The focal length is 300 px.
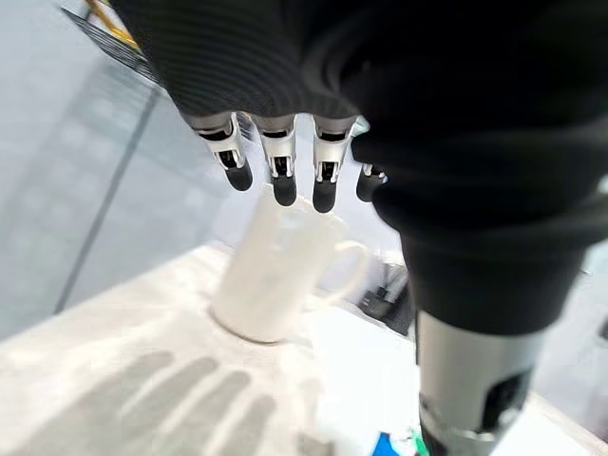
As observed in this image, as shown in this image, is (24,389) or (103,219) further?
(103,219)

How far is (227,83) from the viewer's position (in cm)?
7.5

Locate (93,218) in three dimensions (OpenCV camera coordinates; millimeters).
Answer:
(-401, -50, 556)

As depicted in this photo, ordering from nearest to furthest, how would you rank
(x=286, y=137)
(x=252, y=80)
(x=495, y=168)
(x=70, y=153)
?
(x=495, y=168)
(x=252, y=80)
(x=286, y=137)
(x=70, y=153)

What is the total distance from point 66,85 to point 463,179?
72.2 cm

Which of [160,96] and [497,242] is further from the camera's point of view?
[160,96]

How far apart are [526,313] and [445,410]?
0.045 metres

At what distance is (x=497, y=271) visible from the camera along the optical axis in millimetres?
56

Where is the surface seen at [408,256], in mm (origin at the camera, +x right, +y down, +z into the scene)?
(23, 2, 69)

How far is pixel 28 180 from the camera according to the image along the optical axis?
0.537 meters

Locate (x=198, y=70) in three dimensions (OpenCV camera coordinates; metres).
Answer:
(-0.026, -0.041, 0.070)

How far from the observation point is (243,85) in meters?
0.074

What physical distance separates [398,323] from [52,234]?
67.4 cm

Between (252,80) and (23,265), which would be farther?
(23,265)

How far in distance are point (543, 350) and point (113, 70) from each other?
1.056 meters

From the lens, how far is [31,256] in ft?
1.798

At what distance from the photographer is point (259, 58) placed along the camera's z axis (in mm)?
63

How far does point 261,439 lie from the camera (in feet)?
0.586

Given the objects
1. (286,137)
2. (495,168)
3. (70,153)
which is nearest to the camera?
(495,168)

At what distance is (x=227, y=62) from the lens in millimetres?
66

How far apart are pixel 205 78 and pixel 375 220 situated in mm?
575

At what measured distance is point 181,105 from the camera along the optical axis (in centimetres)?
8.7

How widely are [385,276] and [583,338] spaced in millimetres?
499
